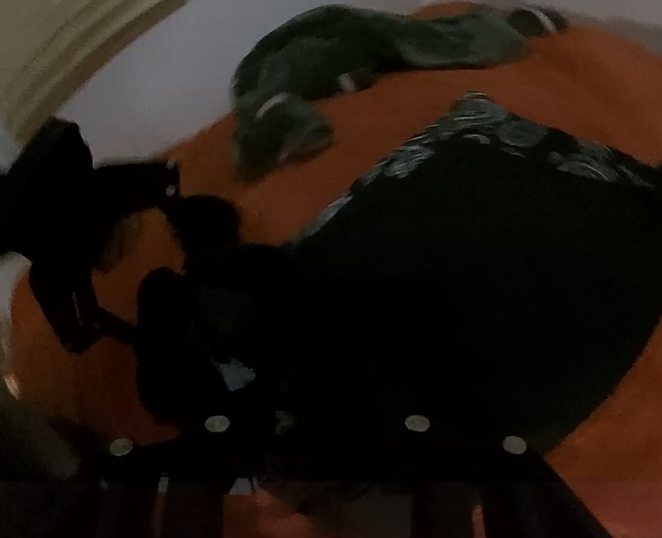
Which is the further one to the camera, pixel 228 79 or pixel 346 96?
pixel 228 79

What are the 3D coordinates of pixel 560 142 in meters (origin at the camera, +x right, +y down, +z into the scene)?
(0.245, -0.135, 0.265)

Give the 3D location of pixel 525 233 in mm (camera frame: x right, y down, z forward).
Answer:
(150, -28, 218)

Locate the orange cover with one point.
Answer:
[633, 447]

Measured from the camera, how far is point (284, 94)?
0.430 meters

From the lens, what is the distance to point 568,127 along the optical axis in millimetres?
278

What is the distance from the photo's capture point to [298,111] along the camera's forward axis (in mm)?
424

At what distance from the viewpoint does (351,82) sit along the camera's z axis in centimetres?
54.5

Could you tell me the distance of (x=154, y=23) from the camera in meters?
0.617

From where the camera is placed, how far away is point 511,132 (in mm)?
301

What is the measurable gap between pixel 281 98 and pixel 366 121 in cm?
13.1

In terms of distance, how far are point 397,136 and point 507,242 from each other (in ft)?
0.775

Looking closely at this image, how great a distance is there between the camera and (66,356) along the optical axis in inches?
16.12

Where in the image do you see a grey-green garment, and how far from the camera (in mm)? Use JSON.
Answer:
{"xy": [369, 58], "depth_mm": 524}

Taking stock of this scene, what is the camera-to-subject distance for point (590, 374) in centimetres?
14.1

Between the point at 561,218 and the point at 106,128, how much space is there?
111.2 cm

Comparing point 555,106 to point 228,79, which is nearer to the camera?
point 555,106

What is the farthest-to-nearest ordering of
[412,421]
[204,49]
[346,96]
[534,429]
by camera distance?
1. [204,49]
2. [346,96]
3. [534,429]
4. [412,421]

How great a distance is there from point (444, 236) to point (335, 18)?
1.859 feet
